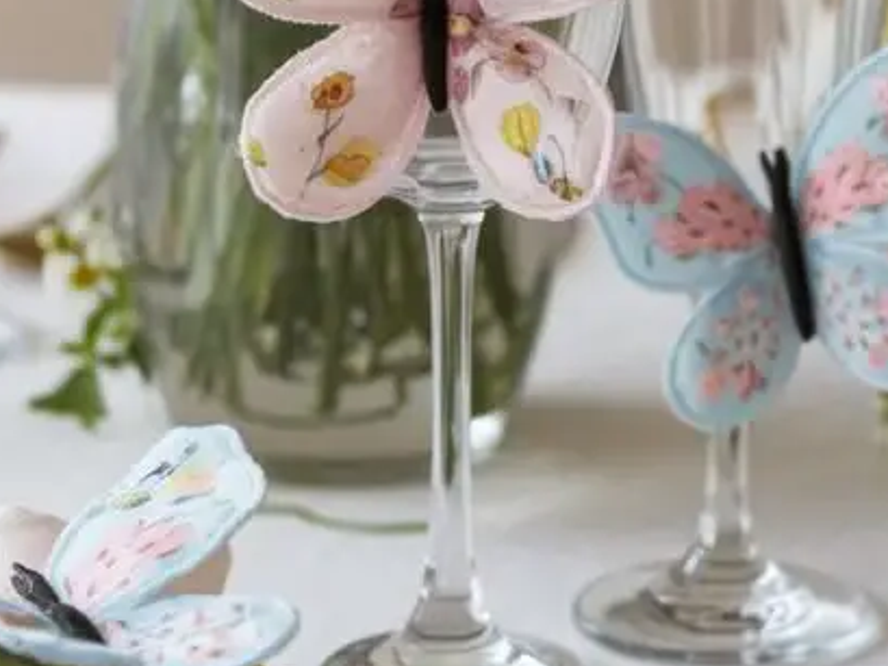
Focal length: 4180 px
Need the wine glass stem seen at x=448, y=441's length. 8.7 centimeters, roughly.
Give me the direct distance from the wine glass stem seen at x=448, y=441 to the blue butterfly with pink flowers seen at x=797, y=237. Just about 8.9 centimeters.
Can you tell how far the wine glass stem seen at x=448, y=441 is from the camera? 86.2 centimeters or so.
